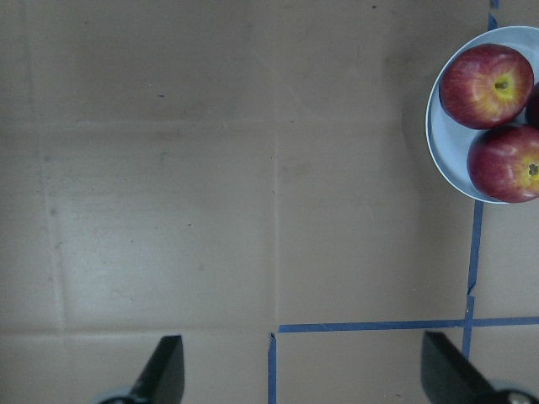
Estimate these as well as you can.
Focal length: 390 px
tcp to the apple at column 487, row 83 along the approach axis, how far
Approx. 20.5 cm.
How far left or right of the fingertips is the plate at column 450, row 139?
Right by 18.2 cm.
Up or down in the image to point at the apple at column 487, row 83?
Up.
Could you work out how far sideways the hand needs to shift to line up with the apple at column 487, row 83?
Right by 18.3 cm.
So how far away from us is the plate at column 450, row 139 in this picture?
Approx. 42.4 cm.
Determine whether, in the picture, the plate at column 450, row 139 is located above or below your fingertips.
Above.
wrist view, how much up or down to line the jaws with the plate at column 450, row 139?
Up by 10.2 cm.
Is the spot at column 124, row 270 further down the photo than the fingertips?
No.
